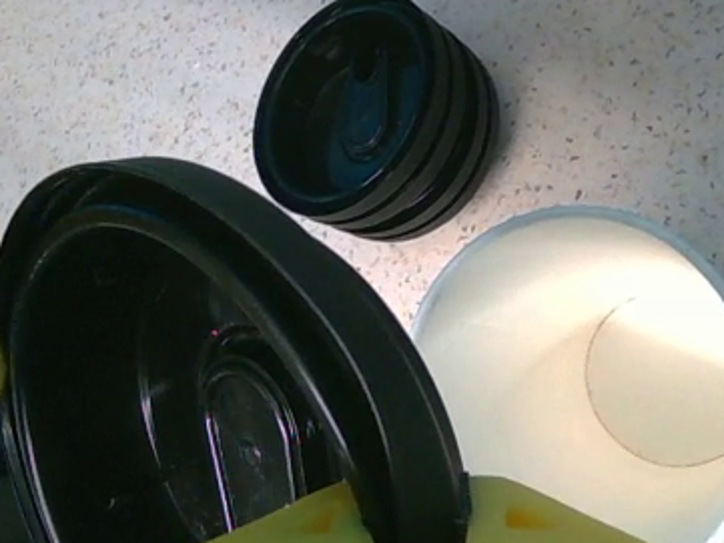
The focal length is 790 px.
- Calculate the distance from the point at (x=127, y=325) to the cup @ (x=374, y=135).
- Around 17.9 centimeters
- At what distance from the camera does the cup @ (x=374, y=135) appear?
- Around 29.7 centimeters
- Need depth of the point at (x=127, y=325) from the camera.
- Around 13.5 centimeters
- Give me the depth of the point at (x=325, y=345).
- Around 8.2 centimeters
